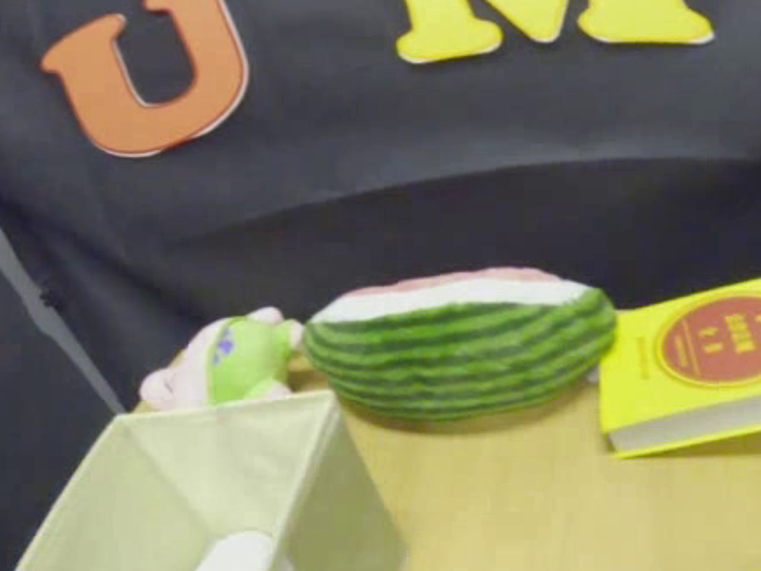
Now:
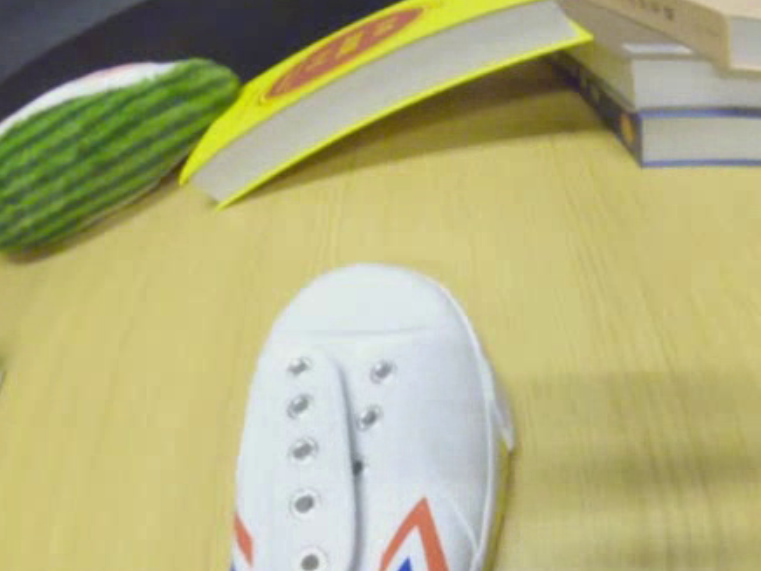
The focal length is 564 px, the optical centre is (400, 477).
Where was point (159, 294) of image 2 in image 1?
[593, 534]
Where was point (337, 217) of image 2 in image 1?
[732, 505]
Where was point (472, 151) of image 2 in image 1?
out of view
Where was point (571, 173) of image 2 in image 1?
out of view
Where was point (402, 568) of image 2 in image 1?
out of view
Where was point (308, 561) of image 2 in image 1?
out of view
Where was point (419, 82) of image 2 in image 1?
out of view
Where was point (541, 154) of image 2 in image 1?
out of view
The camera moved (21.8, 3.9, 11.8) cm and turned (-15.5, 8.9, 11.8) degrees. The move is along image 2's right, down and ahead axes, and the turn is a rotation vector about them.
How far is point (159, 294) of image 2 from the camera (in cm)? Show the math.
In image 1: (593, 534)
Lens distortion: too large to triangulate
Depth ≈ 29.4 cm
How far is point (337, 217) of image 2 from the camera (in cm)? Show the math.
In image 1: (732, 505)
Lens distortion: too large to triangulate
Depth ≈ 28.1 cm
